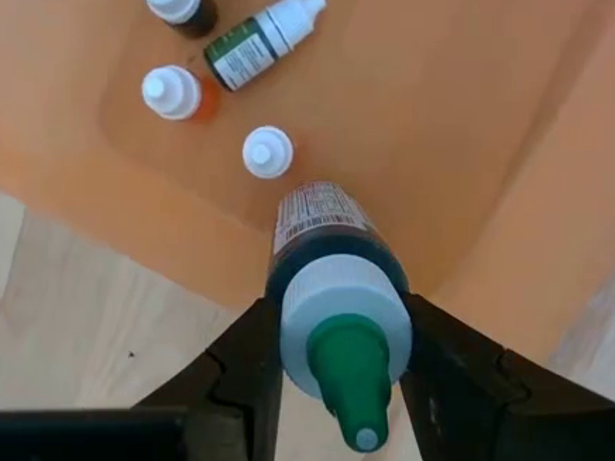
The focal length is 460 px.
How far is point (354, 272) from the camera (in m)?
0.090
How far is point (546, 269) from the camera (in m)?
0.195
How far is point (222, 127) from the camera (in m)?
0.192
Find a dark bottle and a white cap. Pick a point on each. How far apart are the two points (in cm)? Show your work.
Dark bottle: at (179, 2), depth ≈ 14.4 cm
White cap: at (267, 145), depth ≈ 15.0 cm
Gap across the image ≈ 5.3 cm
Depth gap = 15.0 - 14.4 = 0.6 cm
Total distance = √(gap across the image² + depth gap²) = √(5.3² + 0.6²) = 5.3 cm
